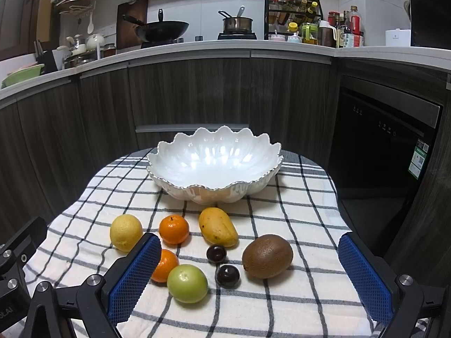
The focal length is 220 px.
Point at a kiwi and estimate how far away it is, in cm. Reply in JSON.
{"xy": [268, 256], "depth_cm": 23.3}
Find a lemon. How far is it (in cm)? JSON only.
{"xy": [127, 230], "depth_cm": 25.2}
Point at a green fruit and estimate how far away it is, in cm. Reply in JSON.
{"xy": [186, 282], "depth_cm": 20.0}
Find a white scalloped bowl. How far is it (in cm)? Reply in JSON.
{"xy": [204, 168], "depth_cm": 49.6}
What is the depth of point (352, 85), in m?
0.70
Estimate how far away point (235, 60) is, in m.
0.82
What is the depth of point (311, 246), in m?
0.30
